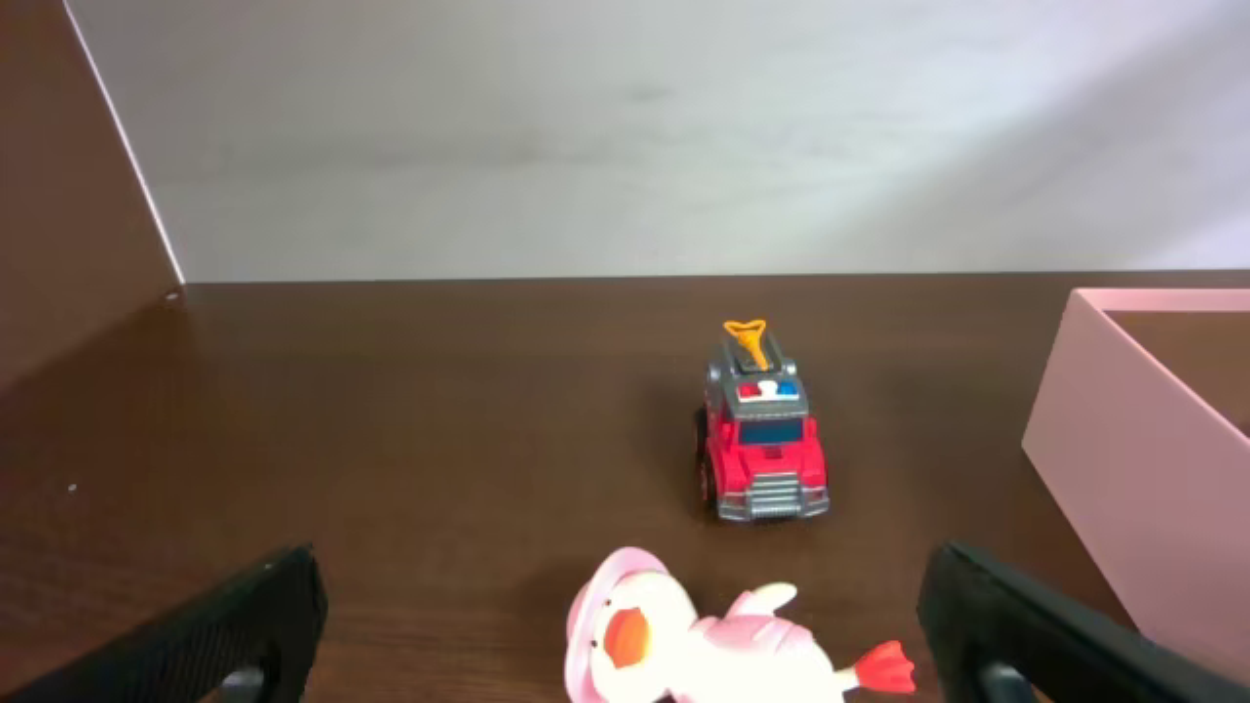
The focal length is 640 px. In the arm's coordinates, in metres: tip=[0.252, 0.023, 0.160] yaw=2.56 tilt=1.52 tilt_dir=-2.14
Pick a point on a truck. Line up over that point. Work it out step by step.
Truck: at (756, 438)
Spot straight below the gripper: below the image
Offset right in the image ≈ 0.060 m
Offset up in the image ≈ 0.198 m
Image right, in the arm's axes = (cos(yaw), sin(yaw)) = (cos(2.56), sin(2.56)) = (-0.836, 0.549)
Image up, in the arm's axes = (-sin(yaw), cos(yaw)) = (-0.549, -0.836)
Move = offset right * image right + offset up * image up = 0.060 * (-0.836, 0.549) + 0.198 * (-0.549, -0.836) = (-0.159, -0.133) m
Target = tip + move = (0.252, 0.023) + (-0.159, -0.133) = (0.093, -0.110) m
Length of the move = sqrt((-0.159)^2 + (-0.133)^2) = 0.207 m
Lined up before the move (within 0.02 m)? 0.207 >= 0.02, so no
